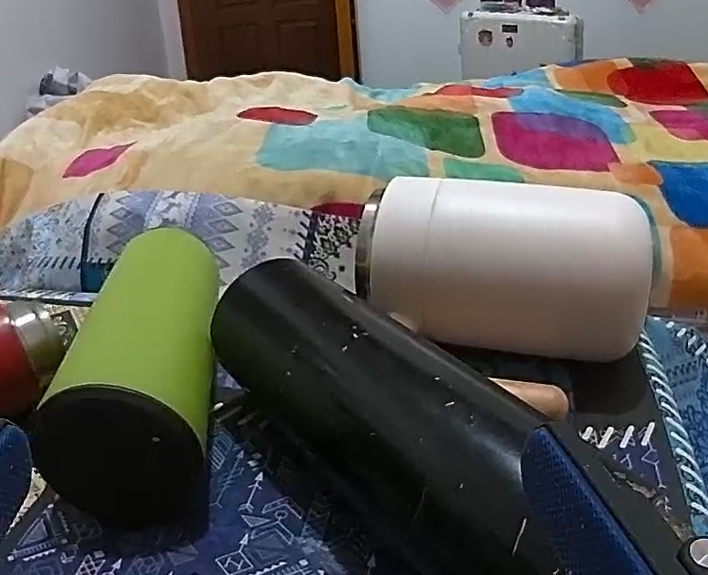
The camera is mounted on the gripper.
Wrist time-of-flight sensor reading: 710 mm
**So how far away from us is the spot at <220, 16> in this picture? Use millimetres. Roughly is fine. Answer in JSON.**
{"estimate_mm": 2577}

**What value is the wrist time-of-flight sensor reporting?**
The wrist time-of-flight sensor is reporting 710 mm.

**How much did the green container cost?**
Can't tell from the photo.

**How far is the spot at <426, 18> to the spot at <220, 16>? Use millimetres. Roughly is fine. Answer in JSON.**
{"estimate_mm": 1170}

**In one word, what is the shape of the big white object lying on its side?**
Cylinder

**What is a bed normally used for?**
A bed is normally used for sleeping or resting.

**How far is the spot @ <385, 424> from where the picture was taken? Use millimetres. Roughly is fine. Answer in JSON.**
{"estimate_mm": 173}

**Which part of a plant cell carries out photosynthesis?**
Photosynthesis takes place in the chloroplasts.

**The spot at <426, 18> is how far from the camera? Use millimetres. Roughly is fine. Answer in JSON.**
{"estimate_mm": 1916}

